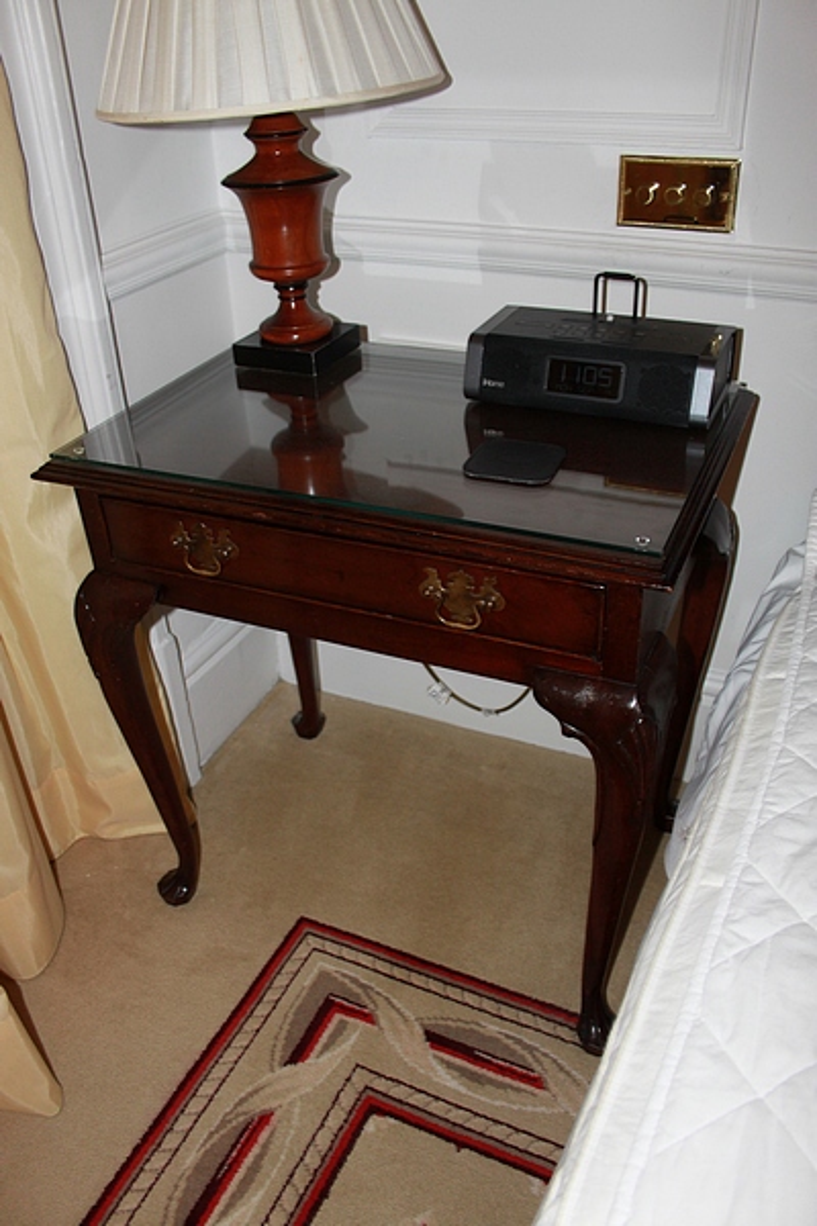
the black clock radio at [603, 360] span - 0.27 m.
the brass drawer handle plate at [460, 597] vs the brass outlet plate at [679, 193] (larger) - The brass outlet plate.
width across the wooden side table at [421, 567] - 0.67 m.
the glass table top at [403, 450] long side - 0.63 m.
